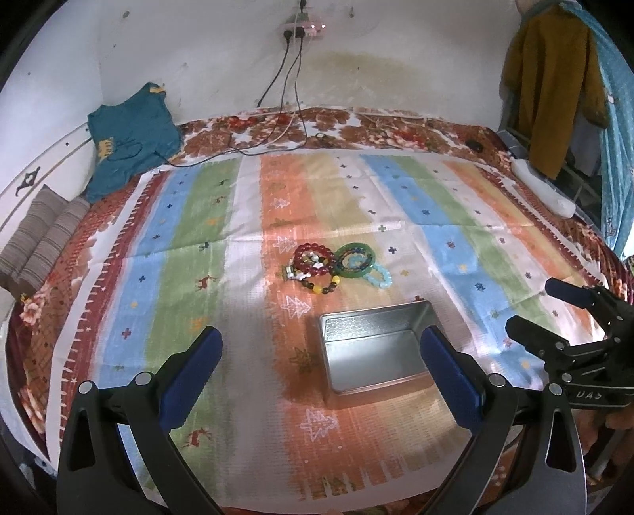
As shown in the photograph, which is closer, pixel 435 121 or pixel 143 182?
pixel 143 182

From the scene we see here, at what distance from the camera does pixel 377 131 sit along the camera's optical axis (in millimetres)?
868

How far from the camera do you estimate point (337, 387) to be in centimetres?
25.8

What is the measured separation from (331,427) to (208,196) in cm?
53.3

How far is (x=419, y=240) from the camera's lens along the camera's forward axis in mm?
452

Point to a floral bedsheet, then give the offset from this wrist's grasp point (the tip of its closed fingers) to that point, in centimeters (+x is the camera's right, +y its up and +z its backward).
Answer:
[356,127], offset (14.1, 57.0, -73.7)

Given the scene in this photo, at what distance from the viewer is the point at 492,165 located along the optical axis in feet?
2.807

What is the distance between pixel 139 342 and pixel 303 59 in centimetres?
109.9

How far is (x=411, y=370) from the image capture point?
10.83 inches

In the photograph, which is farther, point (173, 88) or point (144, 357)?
point (173, 88)

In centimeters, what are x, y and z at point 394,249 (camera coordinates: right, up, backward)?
(13.5, 2.2, -43.4)

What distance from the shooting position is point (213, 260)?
0.384m

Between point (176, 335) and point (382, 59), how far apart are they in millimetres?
1209

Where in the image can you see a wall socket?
[303, 29]

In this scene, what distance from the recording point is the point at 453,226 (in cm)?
49.5

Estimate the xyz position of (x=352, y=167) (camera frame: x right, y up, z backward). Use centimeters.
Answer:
(8.9, 26.7, -65.7)

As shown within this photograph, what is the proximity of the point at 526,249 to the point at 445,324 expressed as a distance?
0.410 m

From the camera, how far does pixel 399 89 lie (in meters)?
0.890
